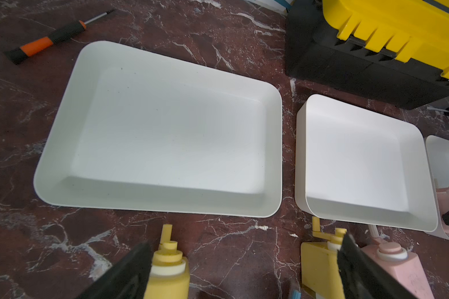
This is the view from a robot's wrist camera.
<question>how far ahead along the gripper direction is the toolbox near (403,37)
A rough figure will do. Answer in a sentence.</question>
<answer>Looking down the gripper's axis, the fingertips are behind the toolbox near (403,37) by 22 cm.</answer>
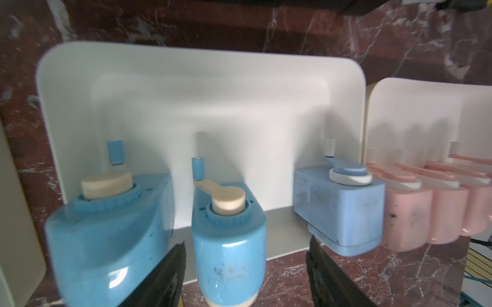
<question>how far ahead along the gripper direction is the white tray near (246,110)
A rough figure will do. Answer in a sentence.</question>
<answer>Looking down the gripper's axis, the fingertips are behind the white tray near (246,110) by 13 cm.</answer>
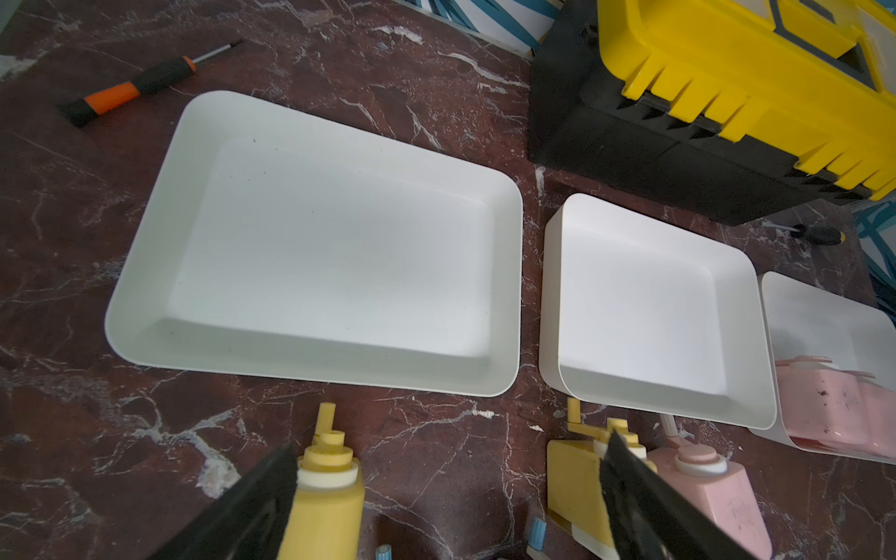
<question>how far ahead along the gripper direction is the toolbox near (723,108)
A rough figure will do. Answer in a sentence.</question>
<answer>Looking down the gripper's axis, the fingertips are behind the toolbox near (723,108) by 21 cm.</answer>
